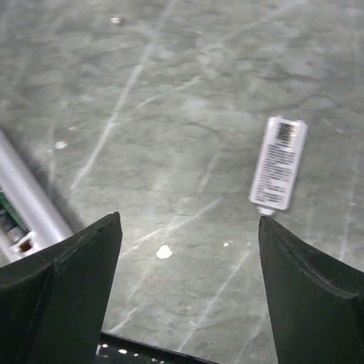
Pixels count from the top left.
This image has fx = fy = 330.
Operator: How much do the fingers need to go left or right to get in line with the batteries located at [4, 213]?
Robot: Left 0.131 m.
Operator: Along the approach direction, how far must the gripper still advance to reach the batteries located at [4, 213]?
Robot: 0.046 m.
